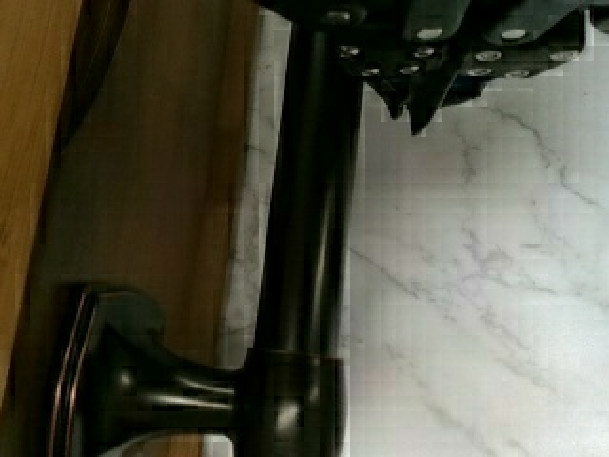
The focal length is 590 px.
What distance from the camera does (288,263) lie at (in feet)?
0.438

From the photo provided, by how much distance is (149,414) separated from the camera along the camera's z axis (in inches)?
4.98

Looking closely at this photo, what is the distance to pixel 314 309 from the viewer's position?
132 mm

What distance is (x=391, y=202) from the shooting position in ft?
0.744

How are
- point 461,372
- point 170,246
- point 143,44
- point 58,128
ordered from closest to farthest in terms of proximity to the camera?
1. point 58,128
2. point 143,44
3. point 170,246
4. point 461,372

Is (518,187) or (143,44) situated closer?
(143,44)

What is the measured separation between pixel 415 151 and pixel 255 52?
8.0cm

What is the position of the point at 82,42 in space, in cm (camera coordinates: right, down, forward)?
(-4.6, -3.9, 12.2)

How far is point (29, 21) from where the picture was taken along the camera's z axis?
0.385 feet

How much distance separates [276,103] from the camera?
243 millimetres

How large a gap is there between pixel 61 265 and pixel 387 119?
0.494 ft

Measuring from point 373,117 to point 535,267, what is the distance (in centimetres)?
8.3

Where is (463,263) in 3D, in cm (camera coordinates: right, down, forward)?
(5.8, 1.3, 21.7)

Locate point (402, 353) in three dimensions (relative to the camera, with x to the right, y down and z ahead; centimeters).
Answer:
(3.5, 4.5, 21.3)

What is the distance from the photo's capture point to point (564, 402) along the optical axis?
20.2 cm

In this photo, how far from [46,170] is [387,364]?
0.143 meters

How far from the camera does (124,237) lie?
5.86 inches

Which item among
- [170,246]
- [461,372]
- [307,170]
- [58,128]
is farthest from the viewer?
[461,372]

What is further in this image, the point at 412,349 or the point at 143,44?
the point at 412,349

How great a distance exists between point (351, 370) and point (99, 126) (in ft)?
0.419

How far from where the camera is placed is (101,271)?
0.137 metres

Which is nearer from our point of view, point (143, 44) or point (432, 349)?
point (143, 44)

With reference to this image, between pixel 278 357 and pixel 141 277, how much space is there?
5.0 cm
